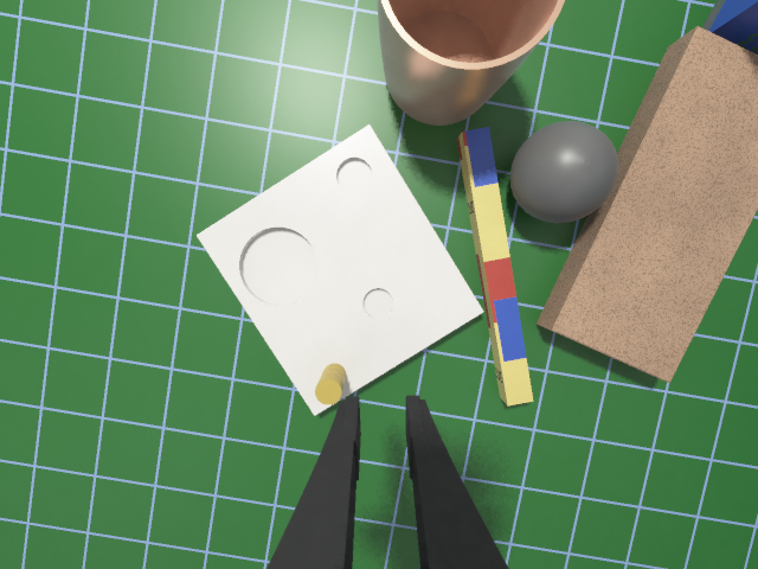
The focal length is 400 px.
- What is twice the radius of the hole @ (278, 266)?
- approx. 5 centimetres
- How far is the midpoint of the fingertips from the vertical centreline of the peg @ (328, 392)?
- approx. 3 centimetres
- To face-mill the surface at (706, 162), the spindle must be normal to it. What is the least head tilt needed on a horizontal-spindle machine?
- approx. 90°
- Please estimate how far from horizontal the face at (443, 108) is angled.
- approx. 86°
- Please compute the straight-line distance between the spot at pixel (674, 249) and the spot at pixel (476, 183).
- approx. 12 centimetres
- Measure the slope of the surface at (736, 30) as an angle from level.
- approx. 90°
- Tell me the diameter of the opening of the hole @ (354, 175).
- approx. 2 centimetres
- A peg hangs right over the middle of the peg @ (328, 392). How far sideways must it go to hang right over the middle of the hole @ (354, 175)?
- approx. 13 centimetres
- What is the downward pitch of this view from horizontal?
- approx. 86°
